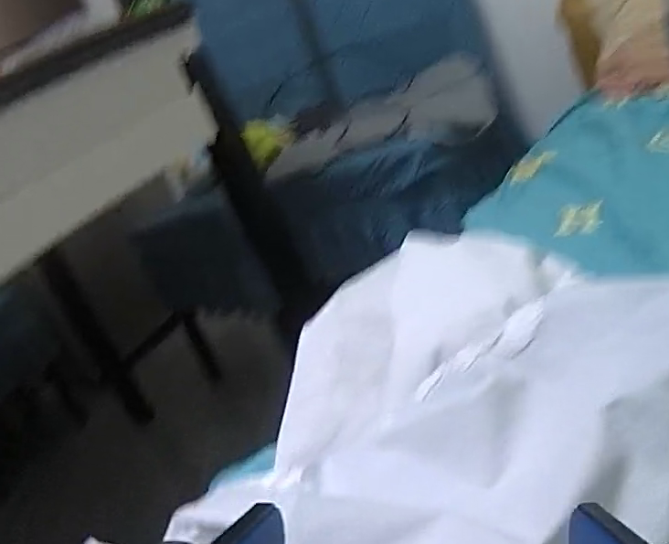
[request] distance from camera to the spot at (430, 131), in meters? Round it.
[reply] 1.08 m
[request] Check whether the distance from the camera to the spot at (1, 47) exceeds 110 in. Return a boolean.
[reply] false
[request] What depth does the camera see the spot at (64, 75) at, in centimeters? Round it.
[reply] 71 cm
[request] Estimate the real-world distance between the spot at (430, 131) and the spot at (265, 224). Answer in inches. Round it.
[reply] 13 in
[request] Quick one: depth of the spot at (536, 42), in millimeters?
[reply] 1274 mm
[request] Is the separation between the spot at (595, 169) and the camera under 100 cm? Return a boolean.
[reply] true
